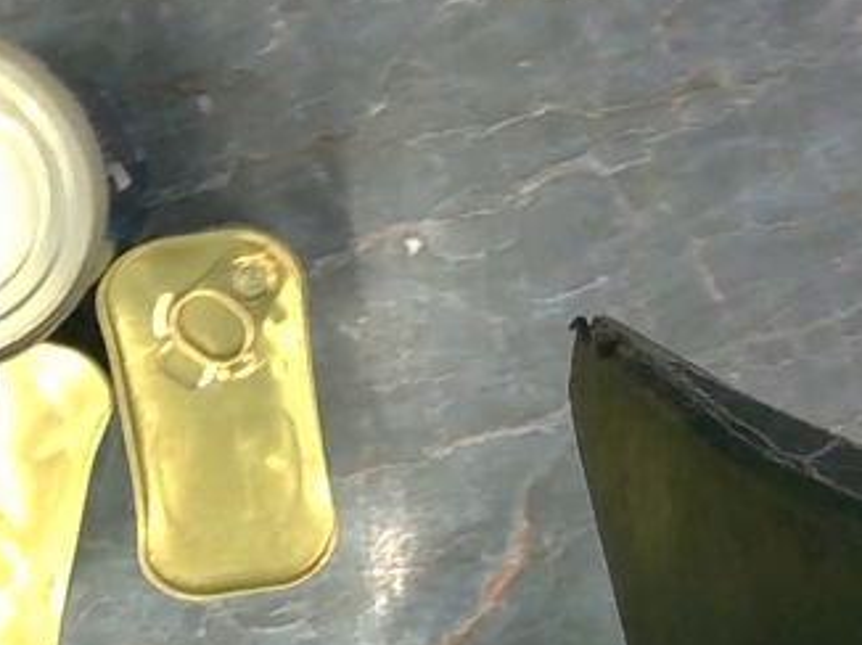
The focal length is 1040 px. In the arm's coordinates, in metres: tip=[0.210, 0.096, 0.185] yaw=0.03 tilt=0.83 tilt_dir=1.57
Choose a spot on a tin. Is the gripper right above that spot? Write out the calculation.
Tin: pixel (199, 313)
Where the gripper would land: (264, 273)
Offset right in the picture ≈ -0.017 m
Offset up in the picture ≈ -0.010 m
Picture right, in the arm's axes = (cos(yaw), sin(yaw)) = (cos(0.03), sin(0.03)) = (1.000, 0.030)
Picture up, in the arm's axes = (-sin(yaw), cos(yaw)) = (-0.030, 1.000)
Move = offset right × picture right + offset up × picture up = -0.017 × (1.000, 0.030) + (-0.010) × (-0.030, 1.000) = (-0.017, -0.011) m
Goal = tip + move = (0.210, 0.096) + (-0.017, -0.011) = (0.193, 0.085) m
Distance to move = √((-0.017)² + (-0.011)²) = 0.02025 m
Lined up (within 0.02 m)? 0.02025 ≥ 0.02, so no
